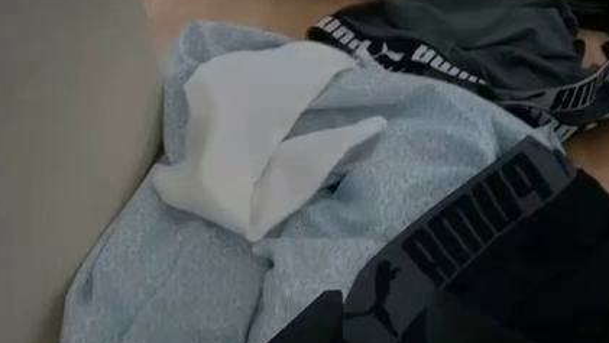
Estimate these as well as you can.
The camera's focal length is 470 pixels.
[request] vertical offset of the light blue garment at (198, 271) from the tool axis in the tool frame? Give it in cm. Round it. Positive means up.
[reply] -5
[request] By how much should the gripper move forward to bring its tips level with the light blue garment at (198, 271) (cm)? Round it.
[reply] 14
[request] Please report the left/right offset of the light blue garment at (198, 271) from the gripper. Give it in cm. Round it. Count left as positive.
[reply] +9
